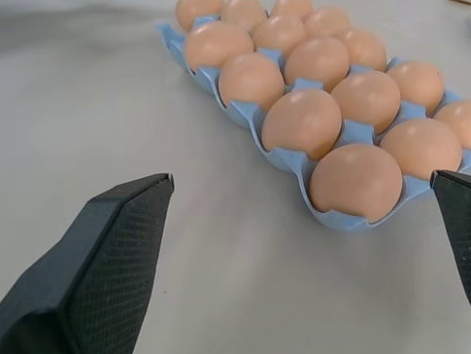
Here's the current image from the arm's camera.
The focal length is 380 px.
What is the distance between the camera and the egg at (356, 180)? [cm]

Around 17.6 cm

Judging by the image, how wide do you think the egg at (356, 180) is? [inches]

Around 1.7 in

